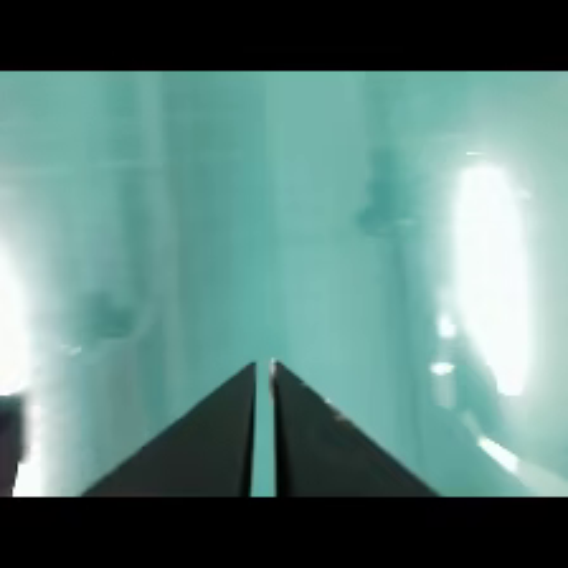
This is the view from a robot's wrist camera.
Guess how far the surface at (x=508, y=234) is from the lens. roughly 0.554 m
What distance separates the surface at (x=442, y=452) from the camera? roughly 0.549 m
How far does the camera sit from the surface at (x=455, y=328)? roughly 0.547 m
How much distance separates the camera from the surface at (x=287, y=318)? roughly 0.511 m
